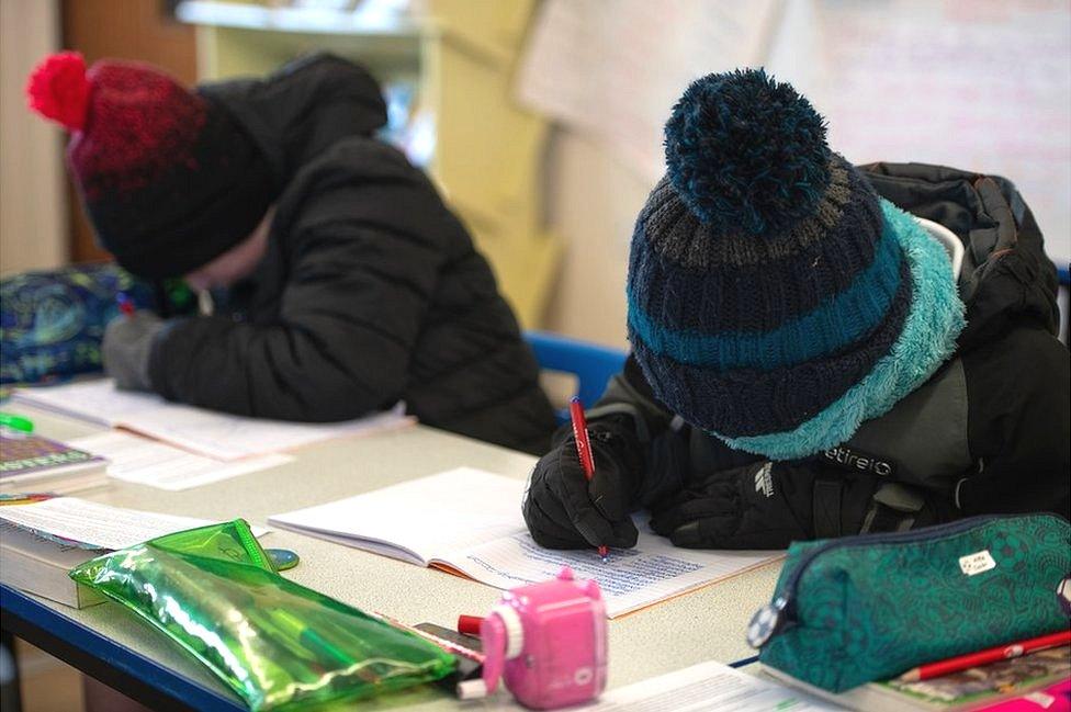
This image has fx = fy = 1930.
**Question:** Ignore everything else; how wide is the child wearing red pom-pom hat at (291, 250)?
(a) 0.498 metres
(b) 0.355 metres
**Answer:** (b) 0.355 metres

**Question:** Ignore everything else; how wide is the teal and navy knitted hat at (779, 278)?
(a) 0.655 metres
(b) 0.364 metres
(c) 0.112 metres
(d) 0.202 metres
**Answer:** (d) 0.202 metres

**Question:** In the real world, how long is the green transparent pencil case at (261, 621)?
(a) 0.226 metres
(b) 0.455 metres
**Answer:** (a) 0.226 metres

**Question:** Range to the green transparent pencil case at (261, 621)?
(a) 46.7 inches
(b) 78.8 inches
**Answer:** (a) 46.7 inches

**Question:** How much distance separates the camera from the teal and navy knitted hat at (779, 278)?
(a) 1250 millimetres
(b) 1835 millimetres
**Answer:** (a) 1250 millimetres

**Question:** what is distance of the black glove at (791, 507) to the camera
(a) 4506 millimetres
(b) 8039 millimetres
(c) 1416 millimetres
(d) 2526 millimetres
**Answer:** (c) 1416 millimetres

